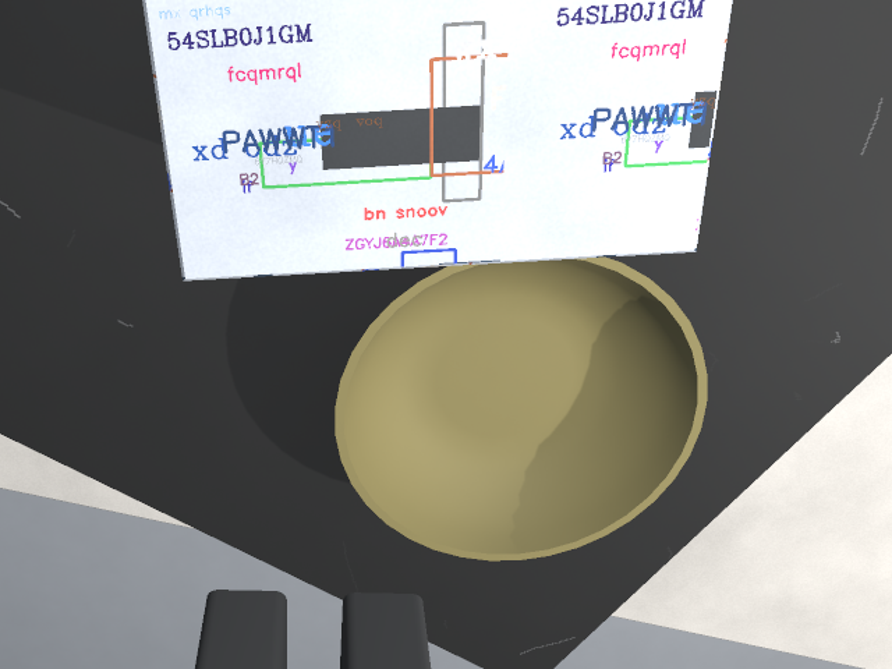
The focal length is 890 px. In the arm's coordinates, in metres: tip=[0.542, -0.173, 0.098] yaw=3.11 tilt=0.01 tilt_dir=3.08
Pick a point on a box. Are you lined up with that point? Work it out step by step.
Box: at (432, 130)
Where the gripper would land: (315, 190)
Gap right in the picture ~ 0.024 m
Gap up in the picture ~ 0.043 m
Picture right, in the arm's axes = (cos(yaw), sin(yaw)) = (cos(3.11), sin(3.11)) = (-1.000, 0.032)
Picture up, in the arm's axes = (-sin(yaw), cos(yaw)) = (-0.032, -1.000)
Move = gap right * picture right + gap up * picture up = 0.024 * (-1.000, 0.032) + 0.043 * (-0.032, -1.000) = (-0.025, -0.042) m
New position = tip + move = (0.542, -0.173) + (-0.025, -0.042) = (0.517, -0.215) m
Length of the move = sqrt((-0.025)**2 + (-0.042)**2) = 0.049 m
Lined up (within 0.02 m)? 0.049 >= 0.02, so no
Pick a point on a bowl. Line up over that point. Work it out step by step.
Bowl: at (520, 406)
Where the gripper would land: (315, 190)
Gap right in the picture ~ 0.074 m
Gap up in the picture ~ -0.078 m
Picture right, in the arm's axes = (cos(yaw), sin(yaw)) = (cos(3.11), sin(3.11)) = (-1.000, 0.032)
Picture up, in the arm's axes = (-sin(yaw), cos(yaw)) = (-0.032, -1.000)
Move = gap right * picture right + gap up * picture up = 0.074 * (-1.000, 0.032) + (-0.078) * (-0.032, -1.000) = (-0.072, 0.080) m
New position = tip + move = (0.542, -0.173) + (-0.072, 0.080) = (0.470, -0.093) m
Length of the move = sqrt((-0.072)**2 + 0.080**2) = 0.108 m
Lined up to begin with (within 0.02 m)? 0.108 >= 0.02, so no
